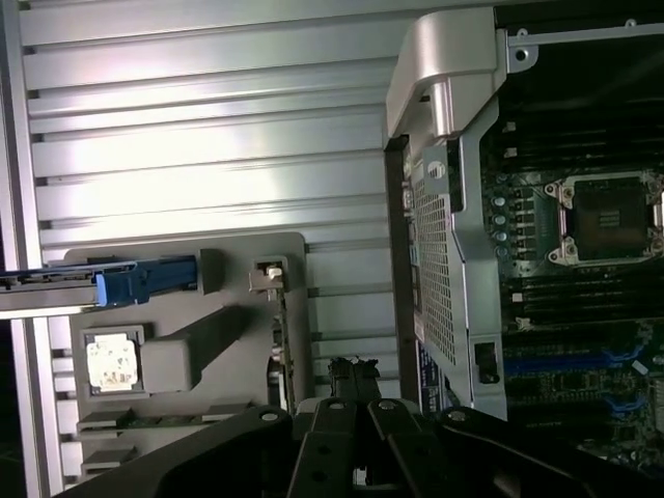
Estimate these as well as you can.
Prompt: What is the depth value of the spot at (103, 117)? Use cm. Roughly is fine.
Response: 37

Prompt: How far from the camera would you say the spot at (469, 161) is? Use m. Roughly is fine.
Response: 0.21

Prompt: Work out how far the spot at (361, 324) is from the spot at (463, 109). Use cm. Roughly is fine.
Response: 22

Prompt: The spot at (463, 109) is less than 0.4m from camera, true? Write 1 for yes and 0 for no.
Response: 1

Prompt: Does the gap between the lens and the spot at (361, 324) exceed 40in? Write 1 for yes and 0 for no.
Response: 0

